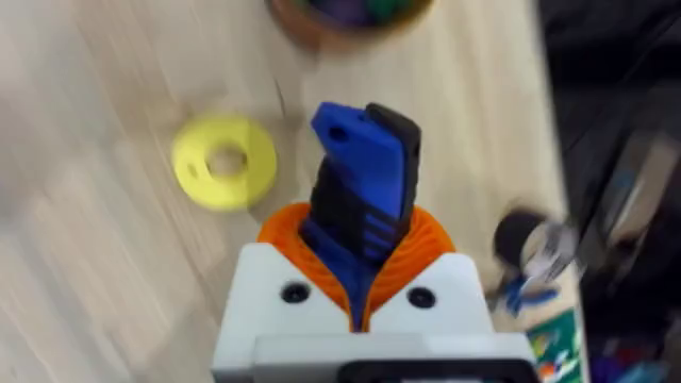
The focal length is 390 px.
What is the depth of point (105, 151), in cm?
33.0
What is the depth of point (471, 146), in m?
0.47
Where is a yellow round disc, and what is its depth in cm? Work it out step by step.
Pixel: (223, 192)
Endpoints: (173, 162), (276, 162)
Apparent size = 276 - 173 = 103 px
Physical size ~ 8.9 cm
Depth = focal length * physical size / apparent size = 390 * 8.9 / 103 = 33.7 cm
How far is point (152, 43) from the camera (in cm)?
32.7
